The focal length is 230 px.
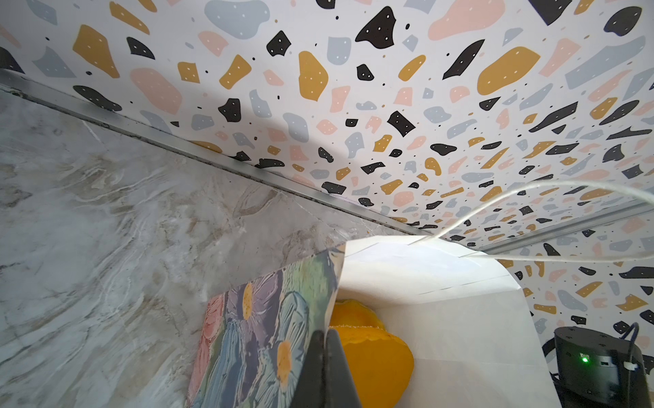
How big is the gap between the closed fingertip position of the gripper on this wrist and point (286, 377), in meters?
0.03

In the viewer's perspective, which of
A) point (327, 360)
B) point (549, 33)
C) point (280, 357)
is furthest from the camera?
point (549, 33)

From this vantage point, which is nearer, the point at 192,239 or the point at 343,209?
the point at 192,239

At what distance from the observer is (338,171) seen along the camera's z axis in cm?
46.3

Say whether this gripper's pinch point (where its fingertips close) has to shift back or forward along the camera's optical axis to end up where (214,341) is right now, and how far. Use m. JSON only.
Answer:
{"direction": "forward", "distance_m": 0.129}

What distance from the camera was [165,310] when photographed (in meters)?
0.27

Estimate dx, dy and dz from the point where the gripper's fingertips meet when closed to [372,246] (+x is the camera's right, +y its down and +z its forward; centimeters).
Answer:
(3.3, -3.0, 5.6)

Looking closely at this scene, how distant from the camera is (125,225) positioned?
0.919 ft

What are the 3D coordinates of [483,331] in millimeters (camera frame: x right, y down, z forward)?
(145, 100, 206)

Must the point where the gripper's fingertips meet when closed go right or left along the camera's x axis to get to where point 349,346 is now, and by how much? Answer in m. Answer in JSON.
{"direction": "right", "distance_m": 0.025}

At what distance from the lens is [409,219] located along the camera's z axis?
646 millimetres

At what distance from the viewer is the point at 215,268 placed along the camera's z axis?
319 mm

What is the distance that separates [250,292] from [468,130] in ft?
1.33

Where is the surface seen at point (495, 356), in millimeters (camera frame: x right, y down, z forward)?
(149, 115, 196)

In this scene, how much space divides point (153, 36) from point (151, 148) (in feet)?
0.45

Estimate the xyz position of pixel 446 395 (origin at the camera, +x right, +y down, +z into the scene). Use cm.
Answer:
(11.5, 15.9, 21.2)

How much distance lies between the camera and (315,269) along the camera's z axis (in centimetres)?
11.3

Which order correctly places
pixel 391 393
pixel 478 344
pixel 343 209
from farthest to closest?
pixel 343 209 → pixel 391 393 → pixel 478 344

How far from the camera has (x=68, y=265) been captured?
0.24 metres

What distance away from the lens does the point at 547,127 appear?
0.38 metres

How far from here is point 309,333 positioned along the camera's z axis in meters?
0.10

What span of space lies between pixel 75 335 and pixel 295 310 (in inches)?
10.42

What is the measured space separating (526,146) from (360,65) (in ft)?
1.16

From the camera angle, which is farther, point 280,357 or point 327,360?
point 280,357

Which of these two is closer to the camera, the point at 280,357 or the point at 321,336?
the point at 321,336

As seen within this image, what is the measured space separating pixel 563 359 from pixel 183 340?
18.42 inches

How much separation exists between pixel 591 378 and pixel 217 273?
0.47m
